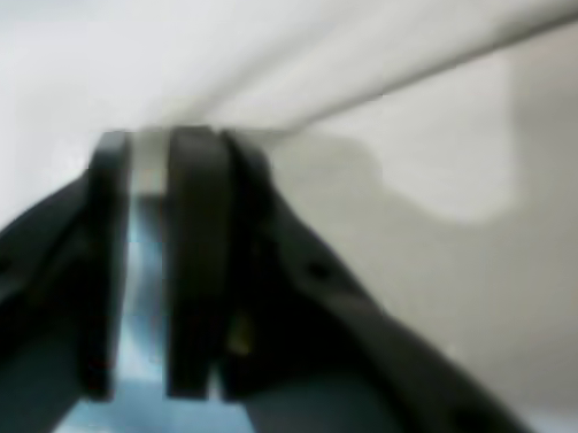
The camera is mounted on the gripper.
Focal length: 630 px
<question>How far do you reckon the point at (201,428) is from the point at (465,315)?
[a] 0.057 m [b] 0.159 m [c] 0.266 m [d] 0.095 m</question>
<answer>a</answer>
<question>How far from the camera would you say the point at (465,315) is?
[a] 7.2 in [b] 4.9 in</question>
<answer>b</answer>
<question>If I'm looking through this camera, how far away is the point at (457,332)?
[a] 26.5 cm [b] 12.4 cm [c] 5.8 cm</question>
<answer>b</answer>
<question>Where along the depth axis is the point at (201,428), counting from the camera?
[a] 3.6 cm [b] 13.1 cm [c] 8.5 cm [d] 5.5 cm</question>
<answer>b</answer>
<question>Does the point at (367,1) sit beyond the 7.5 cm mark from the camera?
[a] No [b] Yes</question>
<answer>b</answer>
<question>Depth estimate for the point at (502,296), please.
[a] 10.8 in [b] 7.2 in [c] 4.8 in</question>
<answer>c</answer>
